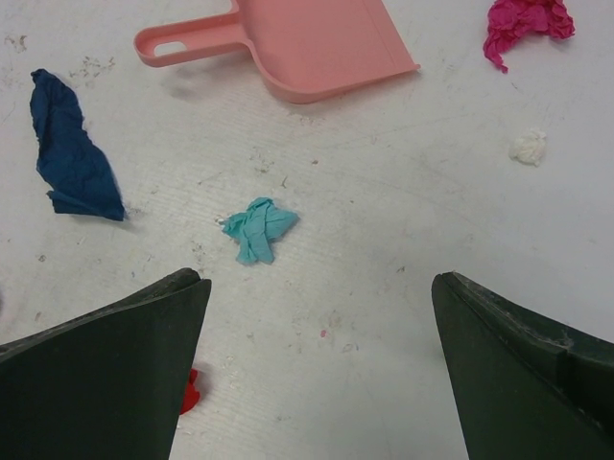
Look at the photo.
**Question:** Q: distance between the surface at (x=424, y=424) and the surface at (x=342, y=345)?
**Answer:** 79 mm

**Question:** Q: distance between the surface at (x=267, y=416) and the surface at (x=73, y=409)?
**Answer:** 244 mm

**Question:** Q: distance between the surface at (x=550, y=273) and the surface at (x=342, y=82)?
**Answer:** 216 mm

